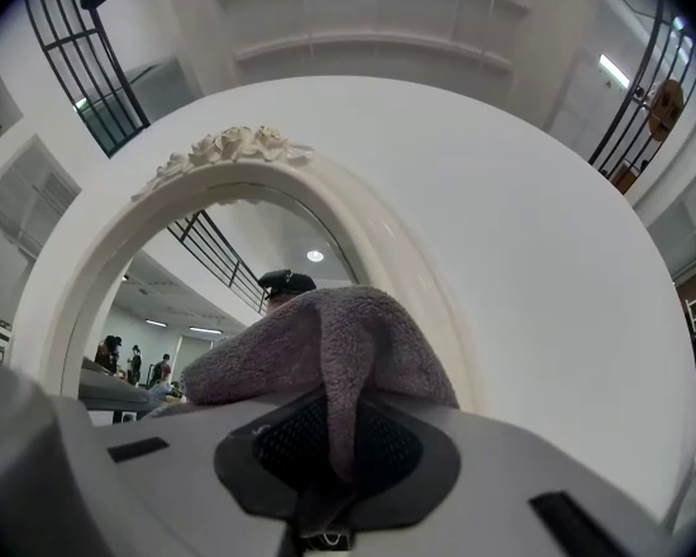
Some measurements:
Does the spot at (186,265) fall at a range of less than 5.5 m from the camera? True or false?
true
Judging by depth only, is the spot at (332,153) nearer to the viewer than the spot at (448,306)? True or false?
false
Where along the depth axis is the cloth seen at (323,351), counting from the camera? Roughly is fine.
0.09 m
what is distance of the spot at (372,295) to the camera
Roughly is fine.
0.09 m
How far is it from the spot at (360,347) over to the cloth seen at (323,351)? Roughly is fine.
0.02 m
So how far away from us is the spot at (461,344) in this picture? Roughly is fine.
0.09 m
